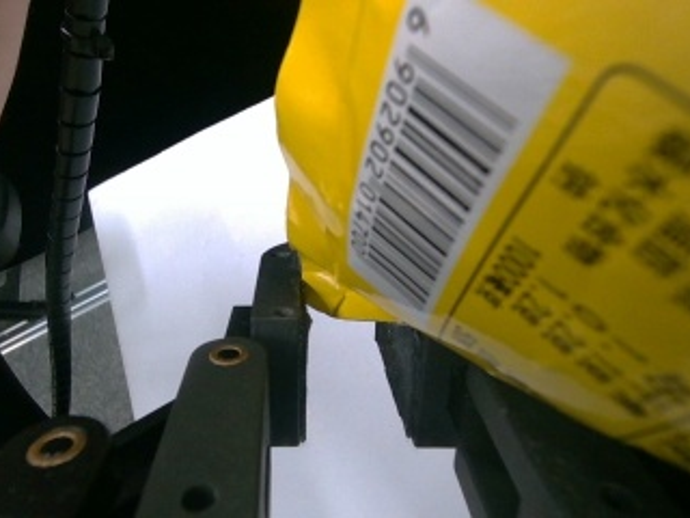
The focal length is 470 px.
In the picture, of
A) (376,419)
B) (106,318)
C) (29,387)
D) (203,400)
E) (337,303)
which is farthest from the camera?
(106,318)

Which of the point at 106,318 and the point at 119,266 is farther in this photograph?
the point at 106,318

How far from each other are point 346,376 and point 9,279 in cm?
138.2

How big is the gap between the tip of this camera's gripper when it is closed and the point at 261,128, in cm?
28.4

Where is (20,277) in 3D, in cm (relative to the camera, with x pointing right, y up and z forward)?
(-90.9, -5.1, 122.9)

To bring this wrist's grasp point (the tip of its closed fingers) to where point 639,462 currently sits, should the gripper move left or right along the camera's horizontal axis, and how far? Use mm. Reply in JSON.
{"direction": "right", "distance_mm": 35}

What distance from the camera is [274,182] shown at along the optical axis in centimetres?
32.4

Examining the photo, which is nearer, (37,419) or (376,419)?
(376,419)

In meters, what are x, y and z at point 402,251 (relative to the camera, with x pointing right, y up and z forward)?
(0.009, 0.001, 0.079)

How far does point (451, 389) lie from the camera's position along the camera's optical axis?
8.2cm

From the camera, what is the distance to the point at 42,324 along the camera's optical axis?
3.714 feet

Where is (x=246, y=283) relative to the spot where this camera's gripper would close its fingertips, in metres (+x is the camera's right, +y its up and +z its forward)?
(-0.058, -0.006, 0.162)

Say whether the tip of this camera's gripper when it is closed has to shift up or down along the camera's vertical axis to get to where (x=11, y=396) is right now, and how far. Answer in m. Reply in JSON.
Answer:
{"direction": "down", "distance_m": 0.092}

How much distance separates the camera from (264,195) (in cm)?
31.9

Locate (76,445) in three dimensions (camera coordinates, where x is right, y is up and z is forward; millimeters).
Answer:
(-35, -24, 58)

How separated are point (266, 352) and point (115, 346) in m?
1.164

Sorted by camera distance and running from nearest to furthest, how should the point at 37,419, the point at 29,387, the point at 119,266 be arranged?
the point at 119,266 → the point at 37,419 → the point at 29,387

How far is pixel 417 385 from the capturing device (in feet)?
0.272

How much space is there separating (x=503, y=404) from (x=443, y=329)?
0.018m

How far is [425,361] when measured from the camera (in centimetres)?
8.1

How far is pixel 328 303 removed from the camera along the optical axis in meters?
0.094

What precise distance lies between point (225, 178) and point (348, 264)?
264 millimetres

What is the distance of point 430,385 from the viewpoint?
82 mm

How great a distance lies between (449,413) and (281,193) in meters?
0.250

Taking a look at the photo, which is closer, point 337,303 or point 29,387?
point 337,303

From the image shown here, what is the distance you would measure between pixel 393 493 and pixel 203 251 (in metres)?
0.184

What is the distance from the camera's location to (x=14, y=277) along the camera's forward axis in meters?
1.234
